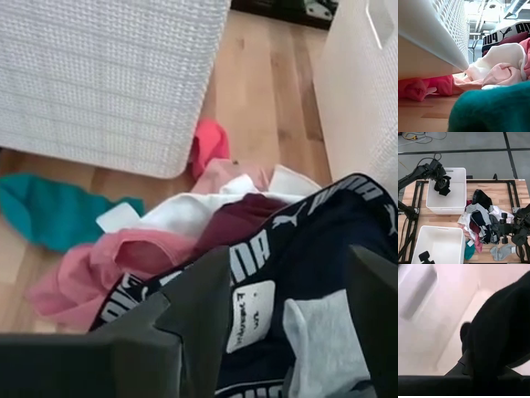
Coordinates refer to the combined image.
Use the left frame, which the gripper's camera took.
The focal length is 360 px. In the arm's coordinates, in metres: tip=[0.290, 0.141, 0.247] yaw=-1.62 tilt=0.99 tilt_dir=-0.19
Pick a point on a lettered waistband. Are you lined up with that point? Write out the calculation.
Lettered waistband: at (285, 221)
Where the gripper would land if it went straight down: (204, 385)
Error right in the picture ~ 0.037 m
Error up in the picture ~ 0.087 m
Picture right, in the arm's axes = (cos(yaw), sin(yaw)) = (cos(-1.62), sin(-1.62)) = (-0.049, -0.999)
Picture up, in the arm's axes = (-sin(yaw), cos(yaw)) = (0.999, -0.049)
Move = error right * picture right + error up * picture up = 0.037 * (-0.049, -0.999) + 0.087 * (0.999, -0.049) = (0.085, -0.041) m
Target = tip + move = (0.290, 0.141) + (0.085, -0.041) = (0.375, 0.100) m
Length of the move = sqrt(0.085**2 + (-0.041)**2) = 0.094 m
Lined up (within 0.02 m)? 0.094 >= 0.02, so no
